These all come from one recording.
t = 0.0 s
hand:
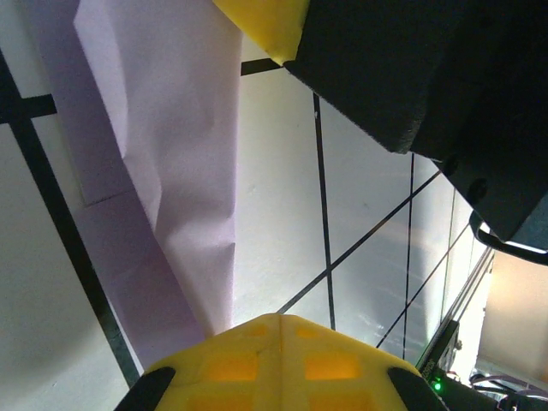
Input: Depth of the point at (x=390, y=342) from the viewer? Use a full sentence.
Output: The point at (x=390, y=342) appears at a camera distance of 26.7 cm.
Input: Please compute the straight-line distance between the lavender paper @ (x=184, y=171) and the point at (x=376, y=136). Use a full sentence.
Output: The lavender paper @ (x=184, y=171) and the point at (x=376, y=136) sit about 5.4 cm from each other.
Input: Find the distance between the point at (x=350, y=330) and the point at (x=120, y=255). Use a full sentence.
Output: distance from the point at (x=350, y=330) to the point at (x=120, y=255) is roughly 15.9 cm
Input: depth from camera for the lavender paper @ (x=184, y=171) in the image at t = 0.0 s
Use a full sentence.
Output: The distance from the camera to the lavender paper @ (x=184, y=171) in the image at t = 0.0 s is 9.9 cm.
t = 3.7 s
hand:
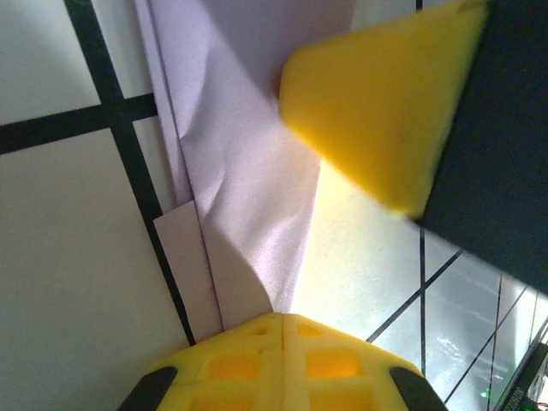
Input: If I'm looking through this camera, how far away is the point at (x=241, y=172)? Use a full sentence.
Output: From the viewpoint of this photo, the point at (x=241, y=172) is 7.7 cm away.
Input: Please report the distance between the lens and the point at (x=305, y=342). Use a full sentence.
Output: The depth of the point at (x=305, y=342) is 7.4 cm.
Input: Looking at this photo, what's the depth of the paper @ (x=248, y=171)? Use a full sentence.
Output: The paper @ (x=248, y=171) lies at roughly 7.9 cm from the camera.
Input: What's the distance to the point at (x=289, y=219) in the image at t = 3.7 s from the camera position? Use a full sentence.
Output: From where the picture was taken, the point at (x=289, y=219) in the image at t = 3.7 s is about 9.0 cm away.
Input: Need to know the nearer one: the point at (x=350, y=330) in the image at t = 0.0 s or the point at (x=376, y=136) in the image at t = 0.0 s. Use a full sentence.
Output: Between the point at (x=376, y=136) in the image at t = 0.0 s and the point at (x=350, y=330) in the image at t = 0.0 s, the nearer to the camera turns out to be the point at (x=376, y=136) in the image at t = 0.0 s.
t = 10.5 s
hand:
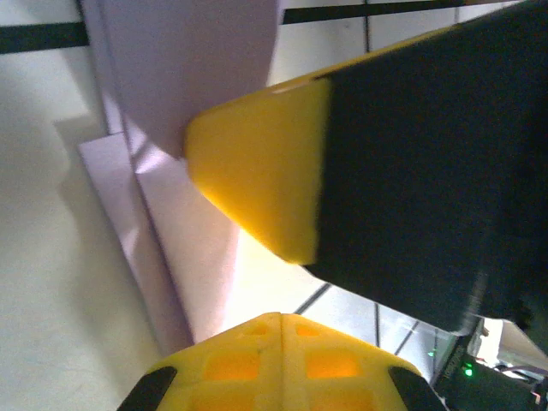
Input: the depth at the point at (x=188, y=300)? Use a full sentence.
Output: Measured from the camera, the point at (x=188, y=300) is 9.1 cm away.
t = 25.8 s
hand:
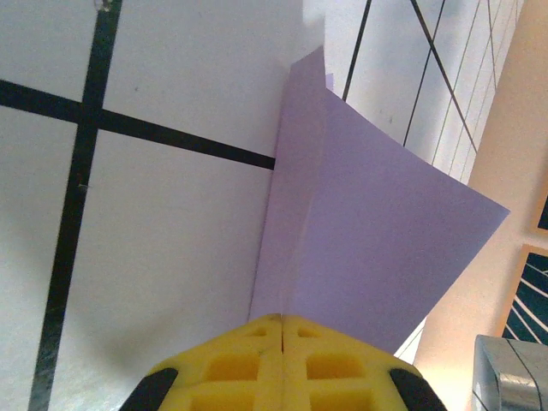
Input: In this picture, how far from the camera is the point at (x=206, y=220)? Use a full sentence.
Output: From the lens, the point at (x=206, y=220) is about 9.7 cm away.
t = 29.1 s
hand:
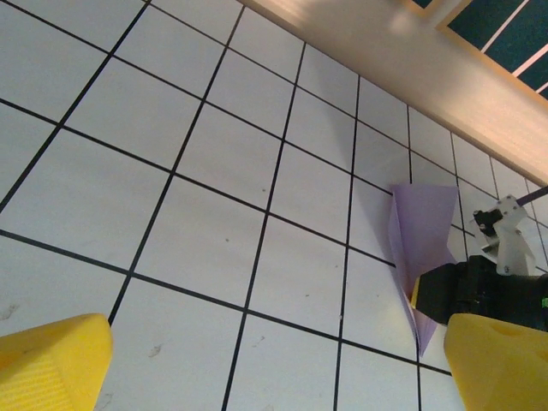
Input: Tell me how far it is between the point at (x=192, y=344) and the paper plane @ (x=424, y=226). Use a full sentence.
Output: As the crow flies, the point at (x=192, y=344) to the paper plane @ (x=424, y=226) is 33.2 cm.
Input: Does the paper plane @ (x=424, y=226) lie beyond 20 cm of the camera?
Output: yep
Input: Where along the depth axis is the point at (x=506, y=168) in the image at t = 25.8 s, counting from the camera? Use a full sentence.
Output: In camera coordinates, the point at (x=506, y=168) in the image at t = 25.8 s has a depth of 57.2 cm.
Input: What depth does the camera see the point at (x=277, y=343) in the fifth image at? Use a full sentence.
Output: The point at (x=277, y=343) in the fifth image has a depth from the camera of 29.1 cm.
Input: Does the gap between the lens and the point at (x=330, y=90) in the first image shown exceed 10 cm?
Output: nope
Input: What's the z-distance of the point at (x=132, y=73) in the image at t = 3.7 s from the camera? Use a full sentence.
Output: From where the picture was taken, the point at (x=132, y=73) in the image at t = 3.7 s is about 5.9 cm away.
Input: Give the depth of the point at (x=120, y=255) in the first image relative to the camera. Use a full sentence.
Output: In camera coordinates, the point at (x=120, y=255) in the first image has a depth of 9.0 cm.
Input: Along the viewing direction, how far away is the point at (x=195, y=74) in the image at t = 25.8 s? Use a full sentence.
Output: From the lens, the point at (x=195, y=74) in the image at t = 25.8 s is about 8.1 cm away.
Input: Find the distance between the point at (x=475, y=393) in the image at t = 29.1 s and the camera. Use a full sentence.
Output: Measured from the camera, the point at (x=475, y=393) in the image at t = 29.1 s is 8.1 cm away.
